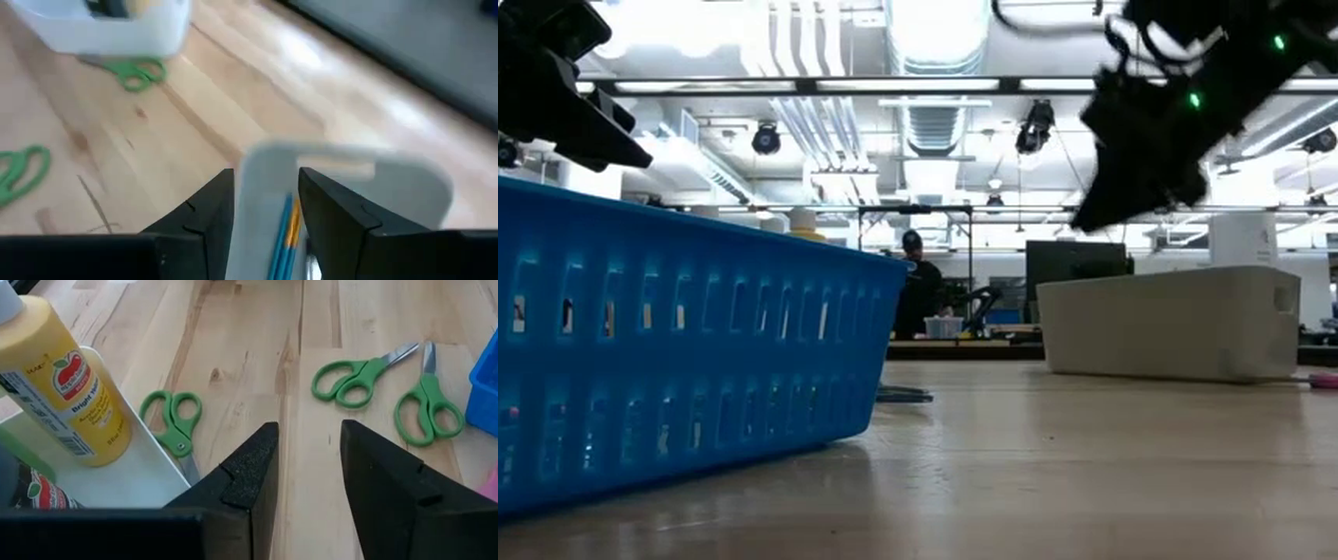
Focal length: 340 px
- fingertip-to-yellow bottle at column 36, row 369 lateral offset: left: 147 mm
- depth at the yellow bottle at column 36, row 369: 191 mm
